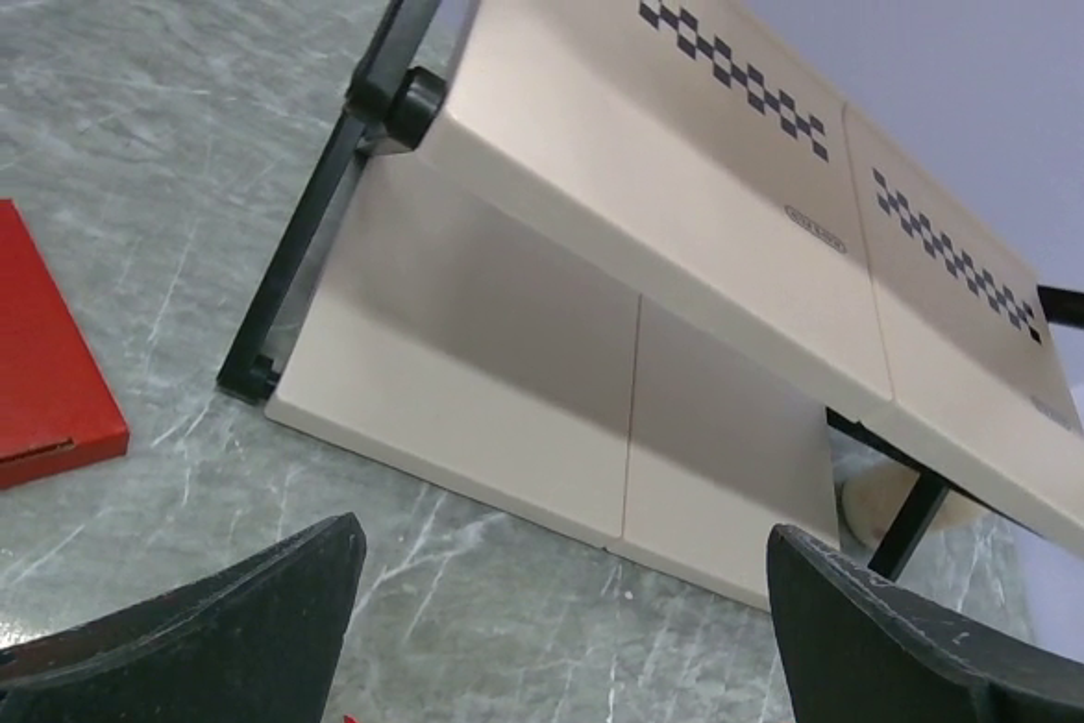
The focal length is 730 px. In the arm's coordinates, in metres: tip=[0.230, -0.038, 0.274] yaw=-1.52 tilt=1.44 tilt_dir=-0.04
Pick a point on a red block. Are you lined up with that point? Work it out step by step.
Red block: pixel (63, 424)
Spot straight below the gripper: (242, 715)
Error right in the picture ≈ -0.108 m
Error up in the picture ≈ 0.106 m
Picture right, in the arm's axes = (cos(yaw), sin(yaw)) = (cos(-1.52), sin(-1.52)) = (0.051, -0.999)
Picture up, in the arm's axes = (-sin(yaw), cos(yaw)) = (0.999, 0.051)
Move = error right * picture right + error up * picture up = -0.108 * (0.051, -0.999) + 0.106 * (0.999, 0.051) = (0.100, 0.113) m
Goal = tip + move = (0.230, -0.038) + (0.100, 0.113) = (0.330, 0.075) m
Distance to move = sqrt(0.100^2 + 0.113^2) = 0.151 m
Lined up (within 0.02 m)? 0.151 >= 0.02, so no
